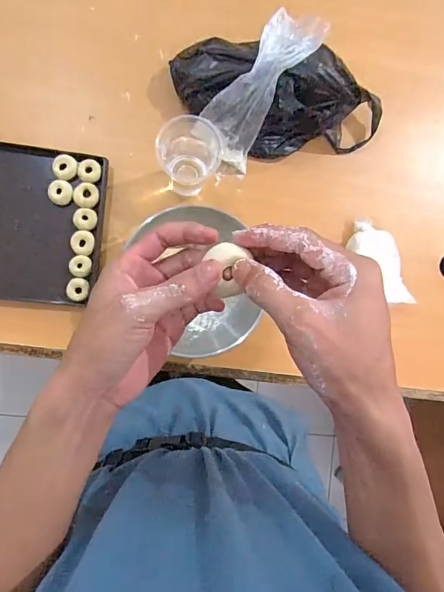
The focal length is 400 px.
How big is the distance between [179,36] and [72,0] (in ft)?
0.59

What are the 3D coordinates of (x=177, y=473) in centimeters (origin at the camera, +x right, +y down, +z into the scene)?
(-3.9, 15.6, 34.7)

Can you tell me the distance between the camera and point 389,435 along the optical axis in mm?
234

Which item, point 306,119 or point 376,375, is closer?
point 376,375

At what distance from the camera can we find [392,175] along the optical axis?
0.74m

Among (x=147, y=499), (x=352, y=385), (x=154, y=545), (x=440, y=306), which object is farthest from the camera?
(x=440, y=306)

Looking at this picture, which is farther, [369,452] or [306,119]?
[306,119]

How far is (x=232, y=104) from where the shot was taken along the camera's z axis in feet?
1.96

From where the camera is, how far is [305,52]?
530 millimetres

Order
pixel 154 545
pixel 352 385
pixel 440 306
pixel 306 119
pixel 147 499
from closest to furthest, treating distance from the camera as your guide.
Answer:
pixel 352 385 → pixel 154 545 → pixel 147 499 → pixel 306 119 → pixel 440 306

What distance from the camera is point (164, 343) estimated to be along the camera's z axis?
316 millimetres

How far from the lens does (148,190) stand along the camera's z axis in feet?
2.17

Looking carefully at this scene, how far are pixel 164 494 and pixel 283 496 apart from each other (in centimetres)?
9.7

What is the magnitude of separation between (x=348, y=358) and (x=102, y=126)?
0.61m

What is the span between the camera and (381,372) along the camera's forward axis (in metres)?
0.23

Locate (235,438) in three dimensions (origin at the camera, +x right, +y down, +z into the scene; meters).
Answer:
(0.015, 0.159, 0.443)

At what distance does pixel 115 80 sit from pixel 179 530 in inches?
26.41

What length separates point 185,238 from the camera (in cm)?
28.8

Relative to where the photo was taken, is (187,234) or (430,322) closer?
(187,234)

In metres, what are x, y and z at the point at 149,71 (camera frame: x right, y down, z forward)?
(-0.122, -0.380, 0.670)

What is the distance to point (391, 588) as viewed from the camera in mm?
252

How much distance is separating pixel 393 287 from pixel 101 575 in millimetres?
583
